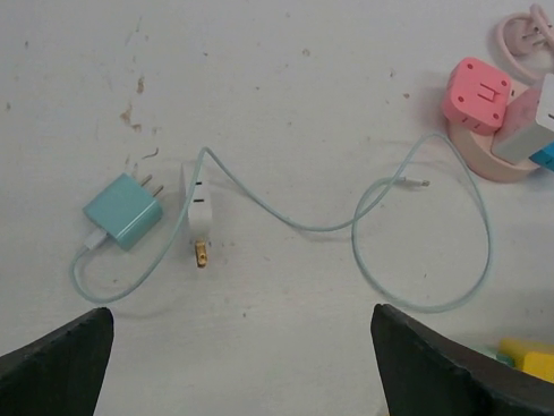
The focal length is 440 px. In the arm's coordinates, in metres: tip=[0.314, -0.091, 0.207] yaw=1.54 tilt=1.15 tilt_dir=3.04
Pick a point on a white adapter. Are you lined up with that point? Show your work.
White adapter: at (538, 116)
Where the gripper would land if lowered straight down: (209, 349)
Gap right in the picture: about 0.249 m
Gap up in the picture: about 0.178 m
Picture right, in the arm's axes = (cos(yaw), sin(yaw)) = (cos(1.54), sin(1.54)) = (0.031, 1.000)
Picture up, in the arm's axes = (-sin(yaw), cos(yaw)) = (-1.000, 0.031)
Move = gap right * picture right + gap up * picture up = 0.249 * (0.031, 1.000) + 0.178 * (-1.000, 0.031) = (-0.170, 0.255) m
Goal = tip + move = (0.314, -0.091) + (-0.170, 0.255) = (0.144, 0.164) m
Length of the move = sqrt((-0.170)^2 + 0.255^2) = 0.306 m
Lined up (within 0.02 m)? 0.306 >= 0.02, so no
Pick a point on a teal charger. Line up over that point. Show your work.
Teal charger: at (122, 210)
Where the gripper would land if lowered straight down: (209, 349)
Gap right in the picture: about -0.068 m
Gap up in the picture: about 0.096 m
Picture right, in the arm's axes = (cos(yaw), sin(yaw)) = (cos(1.54), sin(1.54)) = (0.031, 1.000)
Picture up, in the arm's axes = (-sin(yaw), cos(yaw)) = (-1.000, 0.031)
Move = gap right * picture right + gap up * picture up = -0.068 * (0.031, 1.000) + 0.096 * (-1.000, 0.031) = (-0.098, -0.065) m
Goal = tip + move = (0.314, -0.091) + (-0.098, -0.065) = (0.216, -0.156) m
Length of the move = sqrt((-0.098)^2 + (-0.065)^2) = 0.118 m
Lined up before moving (within 0.02 m)? 0.118 >= 0.02, so no
